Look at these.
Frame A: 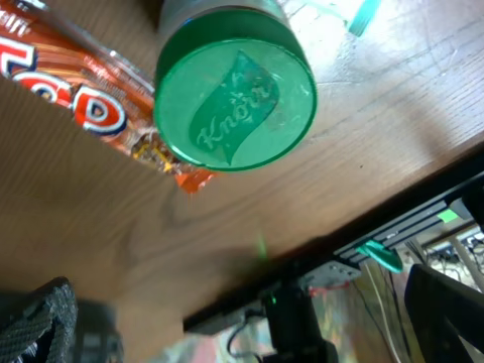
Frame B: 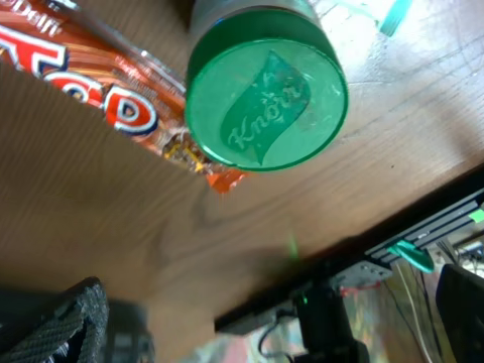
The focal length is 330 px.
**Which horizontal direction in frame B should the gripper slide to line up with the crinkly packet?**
left

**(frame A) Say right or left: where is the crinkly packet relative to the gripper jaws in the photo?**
left

